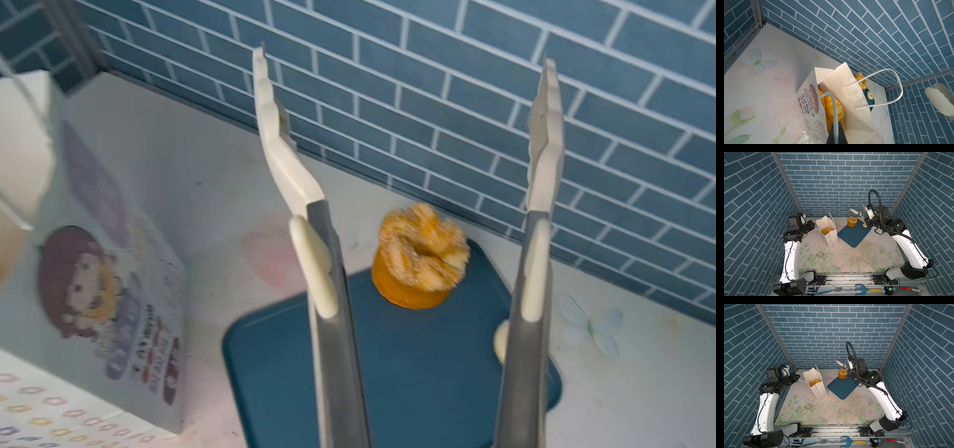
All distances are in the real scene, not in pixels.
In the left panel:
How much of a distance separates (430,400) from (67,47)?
2.716ft

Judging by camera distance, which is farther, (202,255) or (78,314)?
(202,255)

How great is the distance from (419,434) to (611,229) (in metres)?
0.390

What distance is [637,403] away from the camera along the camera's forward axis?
473 mm

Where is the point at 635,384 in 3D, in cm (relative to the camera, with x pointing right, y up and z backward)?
(39.4, -21.1, -48.9)

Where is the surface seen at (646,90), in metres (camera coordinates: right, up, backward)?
(0.311, 0.135, -0.402)

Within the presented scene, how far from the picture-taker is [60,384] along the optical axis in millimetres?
313

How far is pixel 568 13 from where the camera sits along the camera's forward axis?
1.319 feet

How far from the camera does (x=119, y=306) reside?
1.254 ft

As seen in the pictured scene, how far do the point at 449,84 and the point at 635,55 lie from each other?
0.693ft

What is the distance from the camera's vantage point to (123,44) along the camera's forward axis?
79.9 centimetres

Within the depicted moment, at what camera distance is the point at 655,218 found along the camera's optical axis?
19.27 inches

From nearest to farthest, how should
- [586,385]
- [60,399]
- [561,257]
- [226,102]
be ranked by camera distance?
[60,399]
[586,385]
[561,257]
[226,102]

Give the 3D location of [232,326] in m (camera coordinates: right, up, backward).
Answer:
(-0.155, -0.126, -0.531)

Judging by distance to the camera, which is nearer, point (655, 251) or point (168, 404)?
point (168, 404)

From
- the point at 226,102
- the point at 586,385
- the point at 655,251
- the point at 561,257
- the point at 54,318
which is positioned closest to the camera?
the point at 54,318

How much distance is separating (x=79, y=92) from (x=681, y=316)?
3.468 ft

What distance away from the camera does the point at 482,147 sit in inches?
21.99

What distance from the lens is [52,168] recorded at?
1.097 ft

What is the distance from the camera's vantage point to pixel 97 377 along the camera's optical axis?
34.6 centimetres

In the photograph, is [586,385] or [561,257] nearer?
[586,385]

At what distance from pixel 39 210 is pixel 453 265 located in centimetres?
38.4

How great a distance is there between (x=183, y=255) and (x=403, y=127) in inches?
13.96
